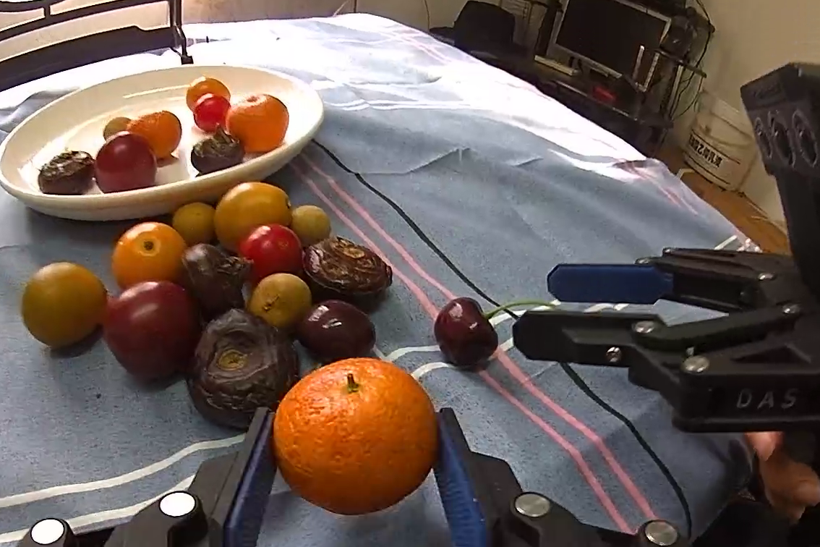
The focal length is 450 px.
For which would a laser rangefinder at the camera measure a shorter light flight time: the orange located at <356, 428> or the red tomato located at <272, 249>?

the orange

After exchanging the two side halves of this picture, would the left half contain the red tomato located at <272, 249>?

no

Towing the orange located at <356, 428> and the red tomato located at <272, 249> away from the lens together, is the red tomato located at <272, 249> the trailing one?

no

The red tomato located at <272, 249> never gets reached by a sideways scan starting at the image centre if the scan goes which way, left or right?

right

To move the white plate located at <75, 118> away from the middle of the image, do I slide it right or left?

left

